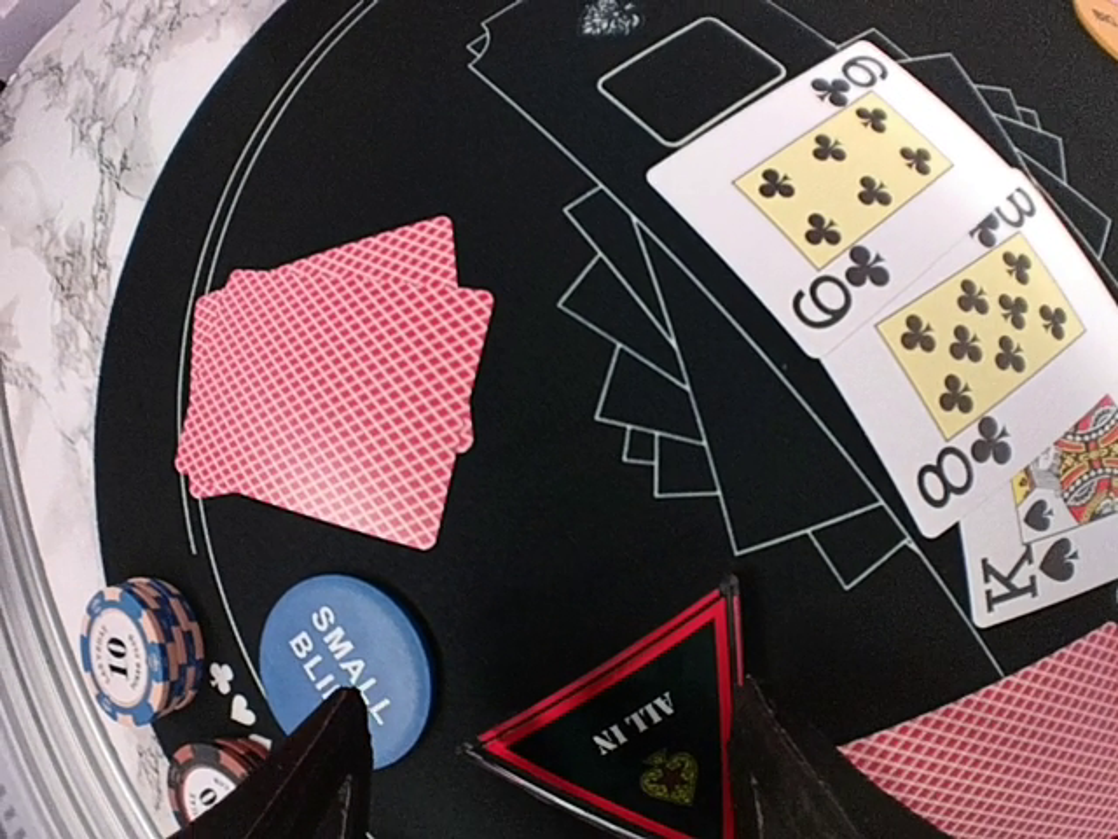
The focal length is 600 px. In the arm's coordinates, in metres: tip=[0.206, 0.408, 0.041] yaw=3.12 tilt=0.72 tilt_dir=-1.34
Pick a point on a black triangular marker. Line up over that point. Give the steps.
Black triangular marker: pixel (626, 747)
Spot straight below the gripper: (575, 690)
Offset right in the picture ≈ 0.010 m
Offset up in the picture ≈ -0.013 m
Picture right, in the arm's axes = (cos(yaw), sin(yaw)) = (cos(3.12), sin(3.12)) = (-1.000, 0.022)
Picture up, in the arm's axes = (-sin(yaw), cos(yaw)) = (-0.022, -1.000)
Move = offset right × picture right + offset up × picture up = 0.010 × (-1.000, 0.022) + (-0.013) × (-0.022, -1.000) = (-0.010, 0.013) m
Target = tip + move = (0.206, 0.408) + (-0.010, 0.013) = (0.196, 0.421) m
Distance to move = √((-0.010)² + 0.013²) = 0.016 m
Lined up to begin with (within 0.02 m)? 0.016 < 0.02, so yes
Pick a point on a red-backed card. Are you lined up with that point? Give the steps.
Red-backed card: pixel (1015, 761)
Spot straight below the gripper: (575, 690)
Offset right in the picture ≈ 0.103 m
Offset up in the picture ≈ -0.029 m
Picture right, in the arm's axes = (cos(yaw), sin(yaw)) = (cos(3.12), sin(3.12)) = (-1.000, 0.022)
Picture up, in the arm's axes = (-sin(yaw), cos(yaw)) = (-0.022, -1.000)
Move = offset right × picture right + offset up × picture up = 0.103 × (-1.000, 0.022) + (-0.029) × (-0.022, -1.000) = (-0.102, 0.031) m
Target = tip + move = (0.206, 0.408) + (-0.102, 0.031) = (0.104, 0.439) m
Distance to move = √((-0.102)² + 0.031²) = 0.107 m
Lined up (within 0.02 m)? 0.107 ≥ 0.02, so no
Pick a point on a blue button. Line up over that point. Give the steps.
Blue button: pixel (336, 633)
Spot straight below the gripper: (575, 690)
Offset right in the picture ≈ -0.057 m
Offset up in the picture ≈ 0.010 m
Picture right, in the arm's axes = (cos(yaw), sin(yaw)) = (cos(3.12), sin(3.12)) = (-1.000, 0.022)
Picture up, in the arm's axes = (-sin(yaw), cos(yaw)) = (-0.022, -1.000)
Move = offset right × picture right + offset up × picture up = -0.057 × (-1.000, 0.022) + 0.010 × (-0.022, -1.000) = (0.057, -0.011) m
Target = tip + move = (0.206, 0.408) + (0.057, -0.011) = (0.263, 0.397) m
Distance to move = √(0.057² + (-0.011)²) = 0.058 m
Lined up to begin with (within 0.02 m)? 0.058 ≥ 0.02, so no
